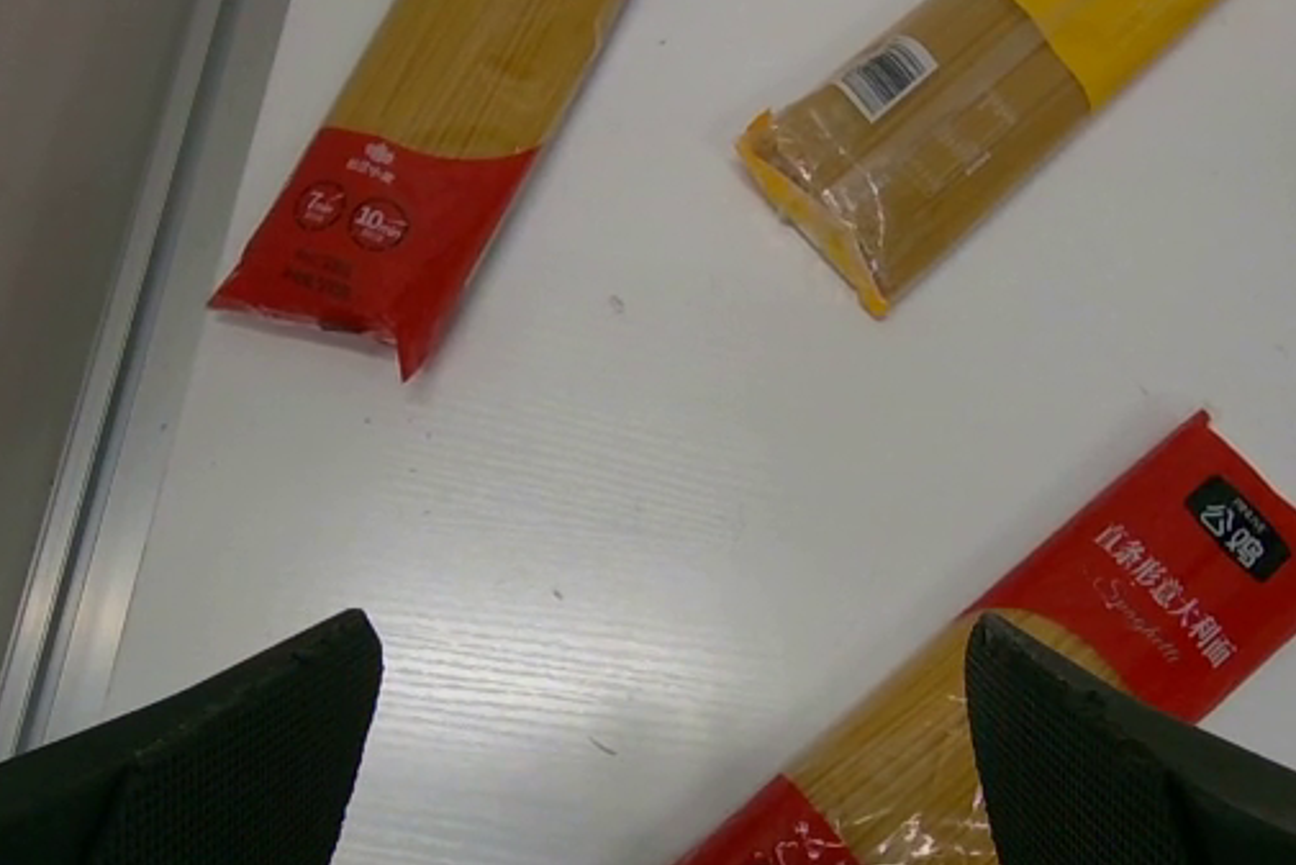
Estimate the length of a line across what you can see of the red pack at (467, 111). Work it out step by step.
Actual size ≈ 7.3 cm
Endpoints: (369, 54), (539, 153)
Apparent size = √((539 - 369)² + (153 - 54)²) = 197 px
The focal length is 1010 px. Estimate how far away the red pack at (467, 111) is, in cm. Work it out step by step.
Distance = focal length × actual size / apparent size = 1010 × 7.3 / 197 = 37.4 cm
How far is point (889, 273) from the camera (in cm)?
38.8
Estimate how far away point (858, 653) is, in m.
0.37
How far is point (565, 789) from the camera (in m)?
0.35
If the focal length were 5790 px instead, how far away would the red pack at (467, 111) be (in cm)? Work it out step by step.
Distance = focal length × actual size / apparent size = 5790 × 7.3 / 197 = 214.6 cm
